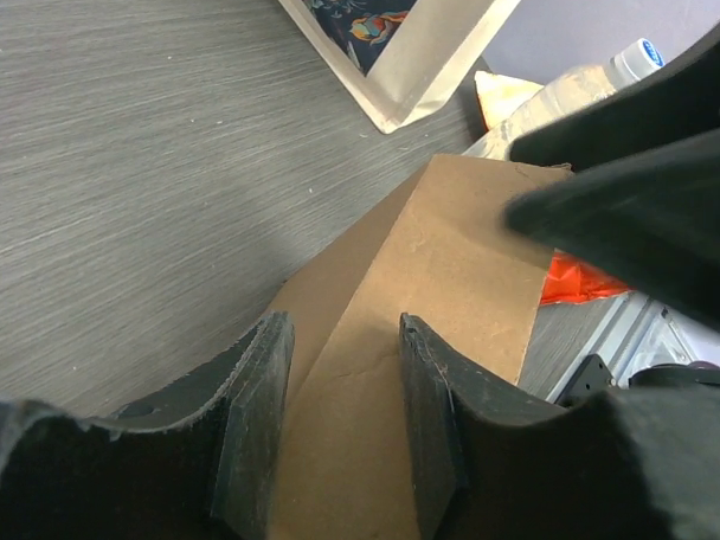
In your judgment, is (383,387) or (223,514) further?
(383,387)

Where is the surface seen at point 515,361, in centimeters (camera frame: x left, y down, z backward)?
(-5.1, 3.0, -15.2)

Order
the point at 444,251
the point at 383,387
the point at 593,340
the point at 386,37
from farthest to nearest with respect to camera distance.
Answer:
the point at 593,340 → the point at 386,37 → the point at 444,251 → the point at 383,387

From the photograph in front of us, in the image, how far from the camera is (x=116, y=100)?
12.99 inches

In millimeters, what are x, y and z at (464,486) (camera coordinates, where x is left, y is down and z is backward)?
(-16, 32, -69)

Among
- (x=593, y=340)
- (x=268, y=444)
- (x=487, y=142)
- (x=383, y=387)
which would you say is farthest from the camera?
(x=593, y=340)

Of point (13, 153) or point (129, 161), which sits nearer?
point (13, 153)

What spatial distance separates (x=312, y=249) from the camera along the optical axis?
0.379 m

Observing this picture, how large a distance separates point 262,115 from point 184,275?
0.163m

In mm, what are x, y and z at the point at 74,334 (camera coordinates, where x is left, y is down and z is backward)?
(168, 38, -269)

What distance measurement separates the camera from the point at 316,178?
40.5 cm

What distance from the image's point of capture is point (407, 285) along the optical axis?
0.555 ft

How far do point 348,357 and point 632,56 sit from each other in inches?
13.50

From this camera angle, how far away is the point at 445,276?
17.1 cm

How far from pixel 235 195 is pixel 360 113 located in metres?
0.174

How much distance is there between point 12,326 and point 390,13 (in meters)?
0.358

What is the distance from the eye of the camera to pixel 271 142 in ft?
1.286

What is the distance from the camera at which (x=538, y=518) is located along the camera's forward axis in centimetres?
5.1

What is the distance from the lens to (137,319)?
0.951 feet

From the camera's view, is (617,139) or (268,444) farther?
(617,139)

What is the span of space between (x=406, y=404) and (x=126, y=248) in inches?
9.59

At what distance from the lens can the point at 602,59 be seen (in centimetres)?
58.1

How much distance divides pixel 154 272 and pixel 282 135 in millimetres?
166
